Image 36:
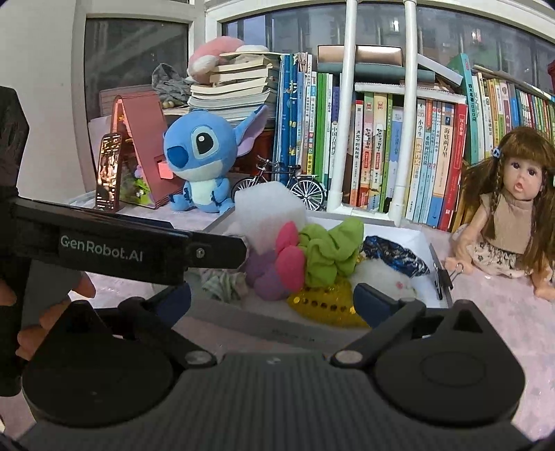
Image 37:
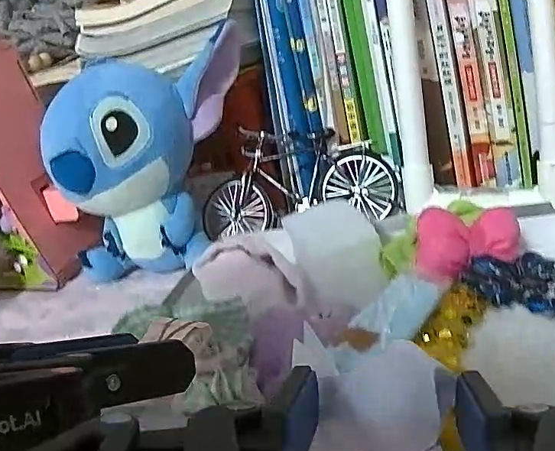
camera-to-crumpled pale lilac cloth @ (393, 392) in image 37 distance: 5.3 in
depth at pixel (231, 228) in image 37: 19.6 in
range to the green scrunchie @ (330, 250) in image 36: 7.9 in
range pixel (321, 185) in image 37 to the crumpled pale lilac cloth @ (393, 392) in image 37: 14.2 in
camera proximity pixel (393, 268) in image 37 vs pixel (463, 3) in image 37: pixel (393, 268) in image 37
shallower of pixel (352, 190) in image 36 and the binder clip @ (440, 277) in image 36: the binder clip @ (440, 277) in image 36
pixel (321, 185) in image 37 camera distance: 19.2 in
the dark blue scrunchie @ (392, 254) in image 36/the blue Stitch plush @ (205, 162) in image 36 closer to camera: the dark blue scrunchie
